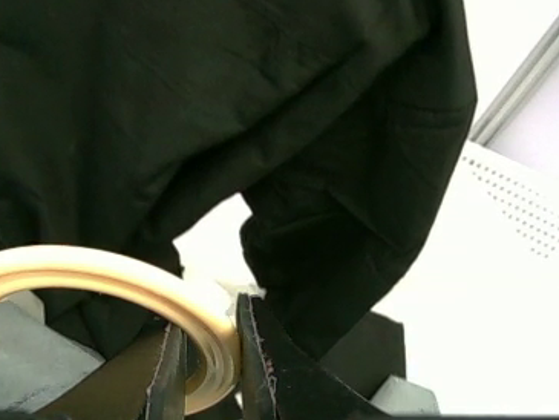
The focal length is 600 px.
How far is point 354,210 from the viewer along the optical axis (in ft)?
1.392

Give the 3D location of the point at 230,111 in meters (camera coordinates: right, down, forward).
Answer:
(-0.029, -0.058, 0.354)

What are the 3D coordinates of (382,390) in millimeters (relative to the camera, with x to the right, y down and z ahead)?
(97, 172, 573)

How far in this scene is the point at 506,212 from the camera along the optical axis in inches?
32.74

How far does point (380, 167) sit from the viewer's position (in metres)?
0.386

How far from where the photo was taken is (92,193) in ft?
1.313

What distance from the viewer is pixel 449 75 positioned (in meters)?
0.324

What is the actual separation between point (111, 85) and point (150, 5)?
0.057 meters

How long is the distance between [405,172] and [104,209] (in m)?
0.198

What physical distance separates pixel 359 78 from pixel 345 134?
6.6 cm

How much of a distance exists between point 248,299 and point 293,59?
22.0cm

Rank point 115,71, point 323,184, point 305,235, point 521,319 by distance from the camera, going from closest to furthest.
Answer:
point 115,71 < point 323,184 < point 305,235 < point 521,319

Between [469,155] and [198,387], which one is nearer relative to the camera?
[198,387]

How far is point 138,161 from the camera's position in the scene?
0.371m

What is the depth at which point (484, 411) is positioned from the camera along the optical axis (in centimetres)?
63.3

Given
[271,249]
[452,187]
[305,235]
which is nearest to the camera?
[305,235]

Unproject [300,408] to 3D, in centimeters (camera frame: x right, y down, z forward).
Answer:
(0.3, 2.6, 7.9)

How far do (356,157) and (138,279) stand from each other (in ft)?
0.961

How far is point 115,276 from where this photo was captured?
0.391ft

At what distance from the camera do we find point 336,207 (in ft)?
1.457

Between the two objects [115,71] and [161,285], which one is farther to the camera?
[115,71]

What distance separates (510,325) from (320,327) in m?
0.358

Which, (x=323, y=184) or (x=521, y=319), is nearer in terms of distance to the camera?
(x=323, y=184)
